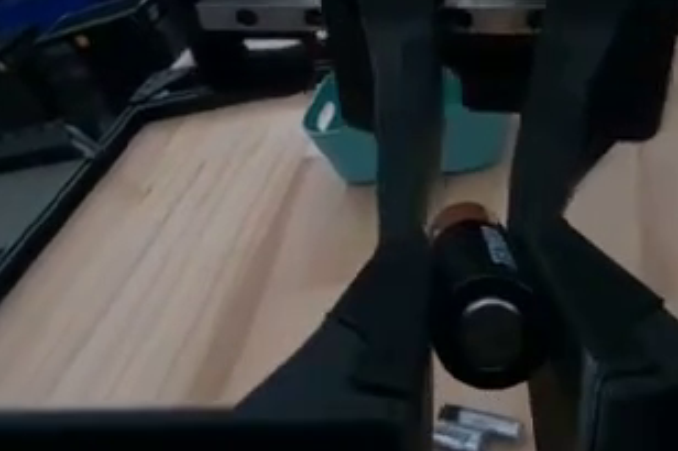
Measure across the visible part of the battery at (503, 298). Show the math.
True span ≈ 1.3 cm
Endpoints: (433, 294), (547, 301)
Span in pixels = √((547 - 433)² + (301 - 294)²) = 114 px
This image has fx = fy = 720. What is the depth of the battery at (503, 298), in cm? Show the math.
Depth = focal length · true span / span in pixels = 720 · 1.3 / 114 = 8.2 cm
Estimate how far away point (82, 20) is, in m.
2.571
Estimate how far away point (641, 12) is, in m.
0.155
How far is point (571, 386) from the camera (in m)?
0.065
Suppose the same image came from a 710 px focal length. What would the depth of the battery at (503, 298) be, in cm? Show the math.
Depth = focal length · true span / span in pixels = 710 · 1.3 / 114 = 8.1 cm
